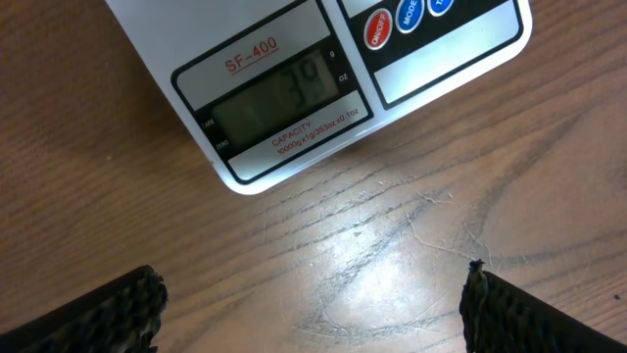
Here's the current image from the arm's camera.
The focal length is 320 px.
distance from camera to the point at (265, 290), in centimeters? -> 17.7 centimeters
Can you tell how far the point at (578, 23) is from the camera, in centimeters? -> 15.0 centimeters
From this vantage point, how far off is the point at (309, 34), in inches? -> 5.0 inches
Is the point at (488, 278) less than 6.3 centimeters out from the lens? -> no
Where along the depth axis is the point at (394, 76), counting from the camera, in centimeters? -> 13.6 centimeters
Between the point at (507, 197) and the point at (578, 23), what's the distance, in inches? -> 3.5 inches
